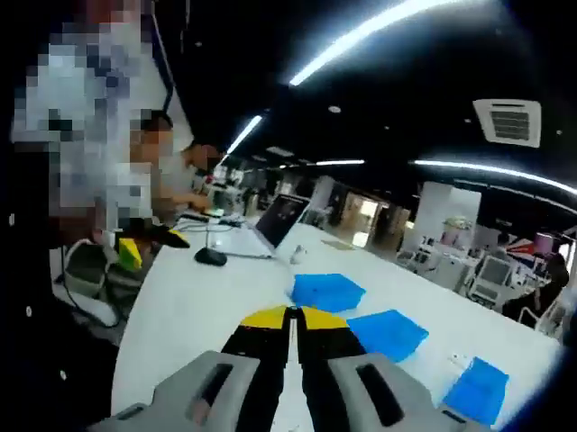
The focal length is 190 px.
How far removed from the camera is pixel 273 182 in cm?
500.7

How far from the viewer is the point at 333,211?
4.947 m

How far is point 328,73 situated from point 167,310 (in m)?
2.731

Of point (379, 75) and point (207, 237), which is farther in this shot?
point (379, 75)

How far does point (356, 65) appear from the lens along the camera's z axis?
1601mm

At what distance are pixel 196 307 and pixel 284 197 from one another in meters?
0.680

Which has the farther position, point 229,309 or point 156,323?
point 229,309

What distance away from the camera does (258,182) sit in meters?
5.042

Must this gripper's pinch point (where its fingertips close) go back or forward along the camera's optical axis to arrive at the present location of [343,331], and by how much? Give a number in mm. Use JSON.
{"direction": "back", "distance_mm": 52}

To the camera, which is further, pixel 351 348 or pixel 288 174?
pixel 288 174

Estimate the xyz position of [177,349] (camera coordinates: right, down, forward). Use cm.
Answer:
(-16.8, 19.2, 18.6)

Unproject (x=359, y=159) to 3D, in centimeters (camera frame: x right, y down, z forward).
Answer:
(171.4, -150.3, 458.9)

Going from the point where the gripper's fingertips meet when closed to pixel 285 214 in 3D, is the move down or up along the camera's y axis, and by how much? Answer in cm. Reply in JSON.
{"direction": "up", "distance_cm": 6.7}

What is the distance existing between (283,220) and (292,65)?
2.322 meters

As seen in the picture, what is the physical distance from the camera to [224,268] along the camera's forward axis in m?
0.506

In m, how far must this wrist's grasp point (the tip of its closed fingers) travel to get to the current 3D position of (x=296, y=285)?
0.349

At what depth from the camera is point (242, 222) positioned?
3.606ft

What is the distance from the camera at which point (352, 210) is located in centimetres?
472.3

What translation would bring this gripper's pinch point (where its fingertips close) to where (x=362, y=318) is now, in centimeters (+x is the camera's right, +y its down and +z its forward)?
(12.6, 14.4, 19.2)

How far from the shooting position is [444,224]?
9.706 ft

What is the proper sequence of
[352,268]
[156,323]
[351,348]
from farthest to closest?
[352,268]
[156,323]
[351,348]

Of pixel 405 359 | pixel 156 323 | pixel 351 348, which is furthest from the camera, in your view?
pixel 405 359

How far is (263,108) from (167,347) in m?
3.995

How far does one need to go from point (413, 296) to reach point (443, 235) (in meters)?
3.496

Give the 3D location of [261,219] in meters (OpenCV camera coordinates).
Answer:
(-0.161, 0.009, 0.973)

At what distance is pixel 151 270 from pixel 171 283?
0.248 ft

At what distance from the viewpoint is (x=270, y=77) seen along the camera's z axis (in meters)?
2.291
